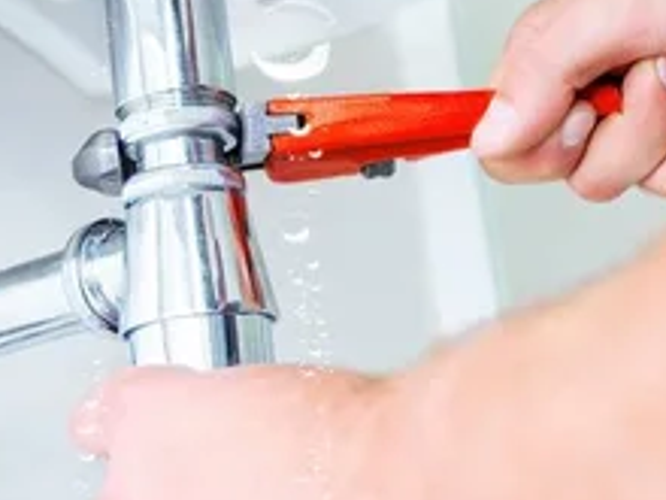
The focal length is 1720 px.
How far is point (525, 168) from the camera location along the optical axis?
476 millimetres

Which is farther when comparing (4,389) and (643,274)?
(4,389)

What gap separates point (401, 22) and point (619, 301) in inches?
17.6

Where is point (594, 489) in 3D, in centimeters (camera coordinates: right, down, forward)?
(3, 3, 23)

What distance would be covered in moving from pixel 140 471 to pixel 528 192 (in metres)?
0.42

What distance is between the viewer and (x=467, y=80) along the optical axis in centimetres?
67

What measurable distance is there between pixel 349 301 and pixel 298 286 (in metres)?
0.03

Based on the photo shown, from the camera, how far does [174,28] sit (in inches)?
17.6

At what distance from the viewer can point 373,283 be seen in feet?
2.30

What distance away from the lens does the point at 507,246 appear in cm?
72

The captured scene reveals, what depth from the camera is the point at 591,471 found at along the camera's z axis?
0.23 m

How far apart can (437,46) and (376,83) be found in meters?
0.03

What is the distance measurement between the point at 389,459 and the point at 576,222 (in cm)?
41

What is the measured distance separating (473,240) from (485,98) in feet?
0.87

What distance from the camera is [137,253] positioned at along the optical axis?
432mm

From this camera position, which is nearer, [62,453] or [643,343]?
[643,343]

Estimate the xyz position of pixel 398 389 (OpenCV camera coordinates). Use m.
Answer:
(0.01, 0.02, 0.28)

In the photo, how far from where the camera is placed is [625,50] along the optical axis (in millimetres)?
469

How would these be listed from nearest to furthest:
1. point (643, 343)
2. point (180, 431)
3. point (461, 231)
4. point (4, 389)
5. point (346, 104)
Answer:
point (643, 343) → point (180, 431) → point (346, 104) → point (4, 389) → point (461, 231)

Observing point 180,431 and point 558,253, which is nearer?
point 180,431

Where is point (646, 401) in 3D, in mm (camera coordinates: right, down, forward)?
(39, 19, 219)

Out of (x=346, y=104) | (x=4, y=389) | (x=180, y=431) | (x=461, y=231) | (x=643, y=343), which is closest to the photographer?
(x=643, y=343)

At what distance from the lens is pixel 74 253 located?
46cm
